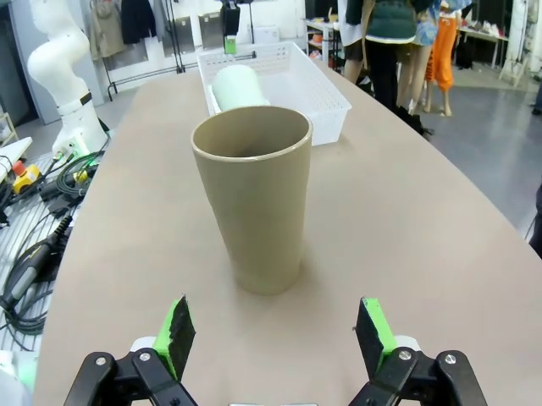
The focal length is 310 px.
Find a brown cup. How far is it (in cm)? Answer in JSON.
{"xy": [273, 139], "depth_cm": 24.9}
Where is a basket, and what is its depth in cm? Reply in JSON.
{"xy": [292, 82], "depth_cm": 63.2}
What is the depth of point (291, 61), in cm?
61.1
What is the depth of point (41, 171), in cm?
79.0
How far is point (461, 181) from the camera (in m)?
0.401
